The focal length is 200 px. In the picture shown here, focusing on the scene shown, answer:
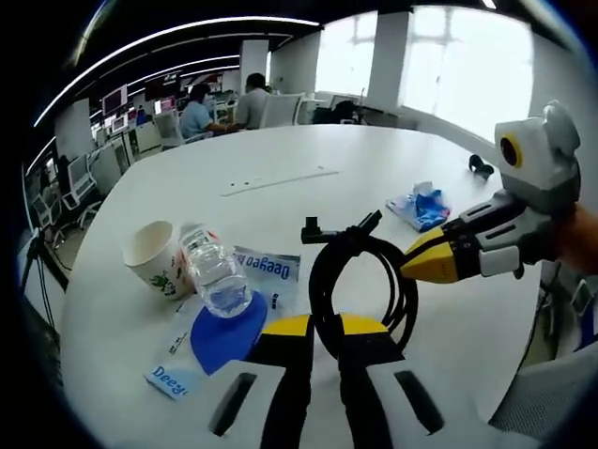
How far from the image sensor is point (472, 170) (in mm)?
687

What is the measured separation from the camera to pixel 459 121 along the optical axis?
1485 mm

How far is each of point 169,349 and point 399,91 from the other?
10.139 ft

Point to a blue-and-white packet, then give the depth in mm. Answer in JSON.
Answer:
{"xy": [277, 267], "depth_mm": 234}

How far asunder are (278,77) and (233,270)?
20.337ft

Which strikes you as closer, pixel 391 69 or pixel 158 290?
pixel 158 290

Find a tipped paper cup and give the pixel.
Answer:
(149, 253)

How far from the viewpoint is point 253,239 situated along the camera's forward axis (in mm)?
297

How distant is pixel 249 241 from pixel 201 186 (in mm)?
247

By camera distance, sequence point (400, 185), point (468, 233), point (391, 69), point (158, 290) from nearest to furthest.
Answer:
point (468, 233) < point (158, 290) < point (400, 185) < point (391, 69)

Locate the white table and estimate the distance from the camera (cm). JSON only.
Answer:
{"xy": [281, 140], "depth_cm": 71.7}

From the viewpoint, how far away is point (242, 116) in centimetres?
171.4

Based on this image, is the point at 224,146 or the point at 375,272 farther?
the point at 224,146

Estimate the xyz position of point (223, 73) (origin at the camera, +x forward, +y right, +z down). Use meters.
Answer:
(4.265, -2.320, -4.373)

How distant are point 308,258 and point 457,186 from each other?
59.0 centimetres

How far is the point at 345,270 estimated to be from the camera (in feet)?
0.833

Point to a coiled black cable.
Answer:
(360, 271)

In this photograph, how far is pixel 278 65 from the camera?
4.379 meters

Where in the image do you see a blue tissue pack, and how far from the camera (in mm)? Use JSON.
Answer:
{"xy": [420, 208], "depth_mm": 337}

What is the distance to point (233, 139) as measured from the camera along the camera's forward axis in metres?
0.757

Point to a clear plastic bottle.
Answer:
(215, 276)

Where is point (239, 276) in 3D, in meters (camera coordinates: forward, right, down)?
(0.183, -0.058, 0.050)

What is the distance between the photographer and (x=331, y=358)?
16.4 cm
